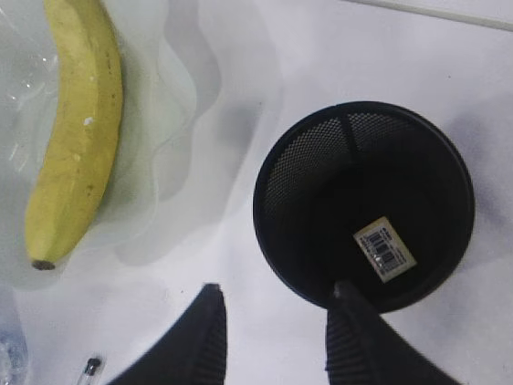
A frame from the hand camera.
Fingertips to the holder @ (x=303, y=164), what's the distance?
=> Something like 4.0 in.
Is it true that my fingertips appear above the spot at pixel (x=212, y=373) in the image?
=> Yes.
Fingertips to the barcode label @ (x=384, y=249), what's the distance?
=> Something like 5.8 in.
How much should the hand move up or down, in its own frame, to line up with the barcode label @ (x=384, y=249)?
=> It's 2.3 in down.
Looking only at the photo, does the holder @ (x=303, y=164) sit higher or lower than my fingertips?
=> In the photo, the holder @ (x=303, y=164) appears higher than the fingertips.
